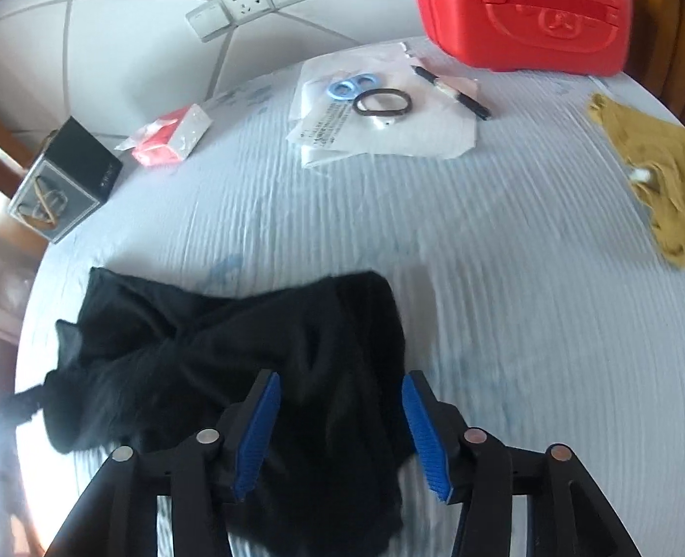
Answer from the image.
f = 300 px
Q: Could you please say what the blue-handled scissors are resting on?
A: The scissors are resting on a pale, translucent sheet or bag.
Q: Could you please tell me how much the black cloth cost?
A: I'm sorry, but I can't tell the cloth's price from a photo.
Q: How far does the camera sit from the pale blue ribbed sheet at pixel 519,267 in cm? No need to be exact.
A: 19 cm.
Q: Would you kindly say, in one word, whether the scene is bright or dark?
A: Bright
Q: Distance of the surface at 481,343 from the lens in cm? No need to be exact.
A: 18 cm.
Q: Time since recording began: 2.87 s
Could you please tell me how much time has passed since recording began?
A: 2.87 s
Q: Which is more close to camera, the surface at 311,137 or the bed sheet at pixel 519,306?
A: The bed sheet at pixel 519,306.
